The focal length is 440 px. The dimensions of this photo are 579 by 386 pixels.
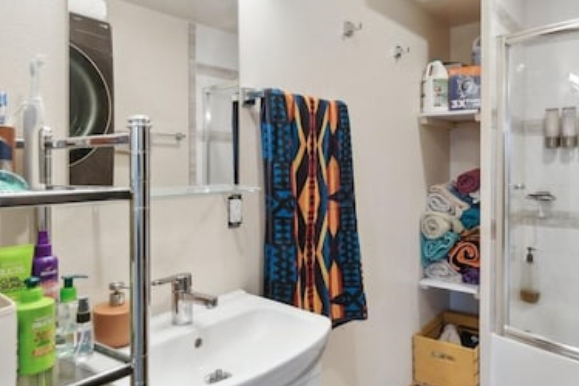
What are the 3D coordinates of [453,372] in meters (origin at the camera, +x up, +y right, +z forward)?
(-0.87, 0.80, 2.18)

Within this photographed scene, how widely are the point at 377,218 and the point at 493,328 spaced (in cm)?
84

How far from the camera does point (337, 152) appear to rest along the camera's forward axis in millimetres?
1550

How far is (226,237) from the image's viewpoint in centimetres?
132

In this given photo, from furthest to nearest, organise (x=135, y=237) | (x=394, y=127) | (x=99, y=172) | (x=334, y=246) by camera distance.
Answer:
(x=394, y=127) > (x=334, y=246) > (x=99, y=172) > (x=135, y=237)

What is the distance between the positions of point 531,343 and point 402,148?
108 cm

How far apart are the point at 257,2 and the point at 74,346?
42.2 inches

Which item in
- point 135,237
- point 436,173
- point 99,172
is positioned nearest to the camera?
point 135,237

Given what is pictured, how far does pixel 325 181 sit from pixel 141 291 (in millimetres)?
877

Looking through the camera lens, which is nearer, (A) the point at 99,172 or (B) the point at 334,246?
(A) the point at 99,172

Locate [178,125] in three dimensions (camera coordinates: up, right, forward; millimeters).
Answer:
(183, -298, 1170)

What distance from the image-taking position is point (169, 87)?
114 cm

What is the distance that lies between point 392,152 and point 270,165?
2.95 ft

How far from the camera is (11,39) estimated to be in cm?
85

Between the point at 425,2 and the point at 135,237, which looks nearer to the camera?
the point at 135,237

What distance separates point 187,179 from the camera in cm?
120

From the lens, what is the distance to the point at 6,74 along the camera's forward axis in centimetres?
84

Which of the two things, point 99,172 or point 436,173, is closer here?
point 99,172

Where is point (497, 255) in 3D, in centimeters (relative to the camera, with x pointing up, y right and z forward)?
(-30, 102, 214)

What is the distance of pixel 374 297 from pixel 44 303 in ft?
5.00

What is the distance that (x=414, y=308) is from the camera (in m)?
2.31

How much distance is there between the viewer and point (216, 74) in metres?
1.24

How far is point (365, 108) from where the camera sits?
185 centimetres
